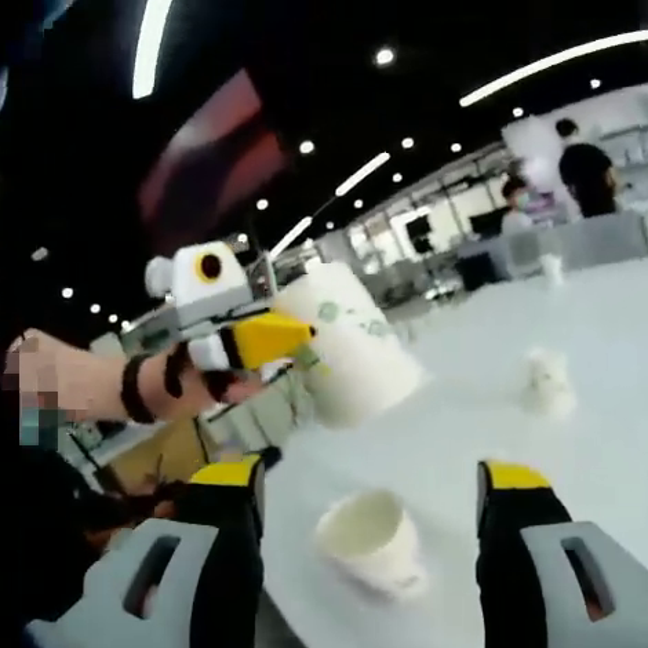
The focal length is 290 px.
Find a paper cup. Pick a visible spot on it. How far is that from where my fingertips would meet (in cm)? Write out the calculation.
Where the fingertips would meet: at (392, 453), depth ≈ 12.8 cm
Paper cup: at (363, 374), depth ≈ 15.4 cm
Ahead = object depth - fingertip depth = 15.4 - 12.8 = 2.6 cm
Right of the fingertips ≈ -1.4 cm
Down from the fingertips ≈ -3.4 cm
Total distance = √(ahead² + right² + down²) = √(2.6² + (-1.4)² + (-3.4)²) = 4.5 cm
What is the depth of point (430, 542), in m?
0.241
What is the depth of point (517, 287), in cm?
97.7
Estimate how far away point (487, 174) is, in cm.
472.0
